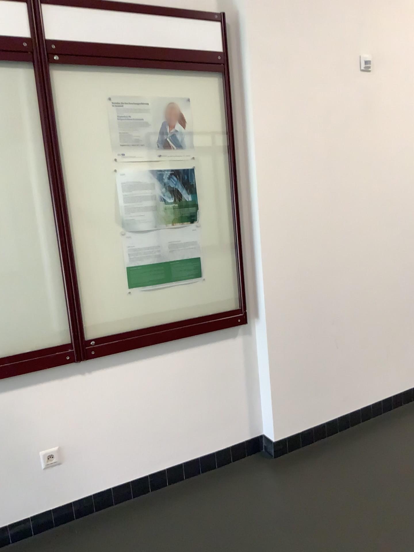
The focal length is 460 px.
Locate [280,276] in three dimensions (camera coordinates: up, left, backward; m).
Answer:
(-0.01, -0.40, -2.56)

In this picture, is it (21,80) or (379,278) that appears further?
(379,278)

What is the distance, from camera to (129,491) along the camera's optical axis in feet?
7.78

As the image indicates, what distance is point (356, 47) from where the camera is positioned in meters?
2.66

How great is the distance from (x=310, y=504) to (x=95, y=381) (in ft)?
3.91

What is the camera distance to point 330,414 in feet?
9.37

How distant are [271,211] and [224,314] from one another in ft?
2.02

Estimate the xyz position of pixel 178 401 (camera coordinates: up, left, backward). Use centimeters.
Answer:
(-68, 15, -247)

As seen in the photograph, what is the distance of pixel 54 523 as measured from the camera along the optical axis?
220 cm

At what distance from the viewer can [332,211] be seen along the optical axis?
270cm

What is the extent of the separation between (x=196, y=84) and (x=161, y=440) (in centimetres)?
184

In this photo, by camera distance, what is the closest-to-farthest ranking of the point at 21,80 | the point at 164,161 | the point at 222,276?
the point at 21,80 → the point at 164,161 → the point at 222,276

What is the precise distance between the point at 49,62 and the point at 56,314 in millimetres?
1101

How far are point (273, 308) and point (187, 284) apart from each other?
509 mm

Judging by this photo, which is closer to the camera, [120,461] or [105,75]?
[105,75]

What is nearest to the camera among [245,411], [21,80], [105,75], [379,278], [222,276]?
[21,80]

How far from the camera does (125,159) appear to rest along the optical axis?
2.18m

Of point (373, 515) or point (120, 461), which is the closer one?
point (373, 515)

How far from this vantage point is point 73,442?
223 cm

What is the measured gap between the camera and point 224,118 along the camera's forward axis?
2418 millimetres

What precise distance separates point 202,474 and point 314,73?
7.49 ft

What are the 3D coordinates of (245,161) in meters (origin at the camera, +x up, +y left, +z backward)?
(0.60, -0.20, -2.45)

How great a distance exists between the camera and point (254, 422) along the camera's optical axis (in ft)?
8.91
